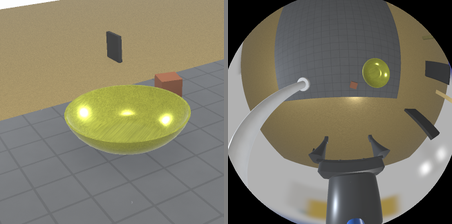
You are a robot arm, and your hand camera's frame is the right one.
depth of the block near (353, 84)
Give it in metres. Close to 0.378 metres.
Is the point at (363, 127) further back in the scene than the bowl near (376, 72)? Yes.
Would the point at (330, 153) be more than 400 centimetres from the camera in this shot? No.
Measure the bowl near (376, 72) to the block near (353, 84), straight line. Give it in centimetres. Around 16.1 centimetres.
